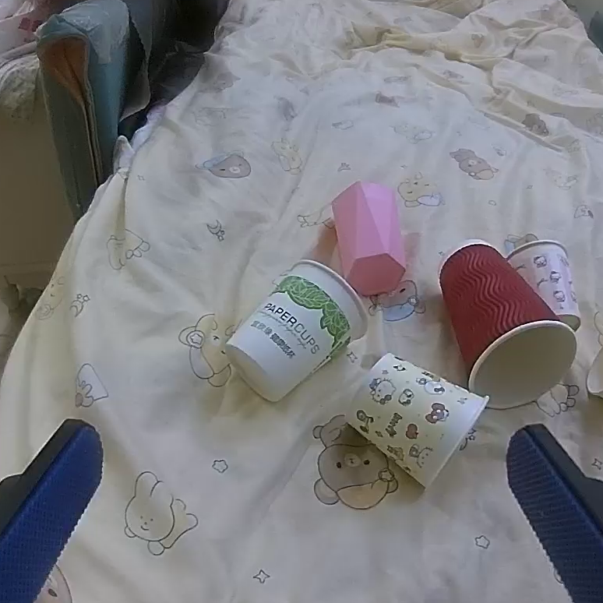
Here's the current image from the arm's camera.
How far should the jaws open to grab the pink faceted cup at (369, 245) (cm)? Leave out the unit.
5.8

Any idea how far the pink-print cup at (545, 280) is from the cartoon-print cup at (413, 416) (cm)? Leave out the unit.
19.5

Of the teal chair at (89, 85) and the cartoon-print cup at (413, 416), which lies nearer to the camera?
cartoon-print cup

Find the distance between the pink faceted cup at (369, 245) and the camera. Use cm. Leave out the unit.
40.3

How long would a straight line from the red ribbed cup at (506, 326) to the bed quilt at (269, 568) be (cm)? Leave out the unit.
21.3

